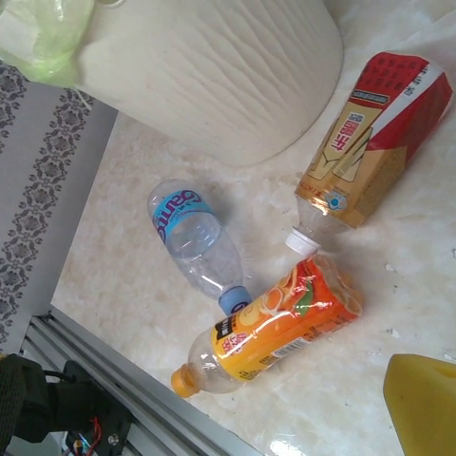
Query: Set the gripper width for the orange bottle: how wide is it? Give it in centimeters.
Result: 5.2 cm.
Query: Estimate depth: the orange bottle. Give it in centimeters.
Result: 29.2 cm.
